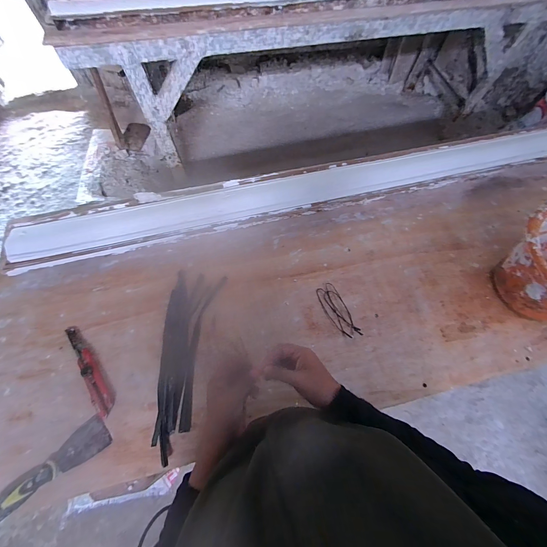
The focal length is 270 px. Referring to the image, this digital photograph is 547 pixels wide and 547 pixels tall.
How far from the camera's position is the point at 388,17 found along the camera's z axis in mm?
1128

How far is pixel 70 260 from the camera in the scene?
58.3 cm

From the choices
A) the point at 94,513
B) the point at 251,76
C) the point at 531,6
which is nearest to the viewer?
the point at 94,513

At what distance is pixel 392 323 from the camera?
59.4cm

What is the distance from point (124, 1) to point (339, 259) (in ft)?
3.986

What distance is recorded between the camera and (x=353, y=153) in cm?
165.6

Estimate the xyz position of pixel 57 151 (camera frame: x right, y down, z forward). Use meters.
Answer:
(-1.463, -0.824, 1.778)

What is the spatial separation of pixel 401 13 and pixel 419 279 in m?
1.226

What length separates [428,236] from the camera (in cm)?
68.7

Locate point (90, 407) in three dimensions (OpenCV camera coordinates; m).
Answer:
(-0.338, 0.246, 0.503)

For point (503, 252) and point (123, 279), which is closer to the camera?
point (123, 279)

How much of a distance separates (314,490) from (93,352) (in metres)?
0.484

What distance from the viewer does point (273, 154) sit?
1.780m

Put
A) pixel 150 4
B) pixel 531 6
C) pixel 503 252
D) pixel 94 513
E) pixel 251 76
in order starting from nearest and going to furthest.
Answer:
pixel 503 252, pixel 150 4, pixel 94 513, pixel 531 6, pixel 251 76

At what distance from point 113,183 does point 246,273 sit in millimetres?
1514

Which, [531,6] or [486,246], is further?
[531,6]

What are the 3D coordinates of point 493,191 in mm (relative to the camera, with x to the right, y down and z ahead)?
(594, -223, 741)

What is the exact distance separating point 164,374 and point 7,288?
40.8cm

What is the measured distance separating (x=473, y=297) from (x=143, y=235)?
2.485 ft

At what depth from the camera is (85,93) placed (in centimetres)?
194.4

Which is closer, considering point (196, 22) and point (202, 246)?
point (202, 246)

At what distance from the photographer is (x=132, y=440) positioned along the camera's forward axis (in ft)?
1.598

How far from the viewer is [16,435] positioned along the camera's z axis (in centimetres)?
48.6
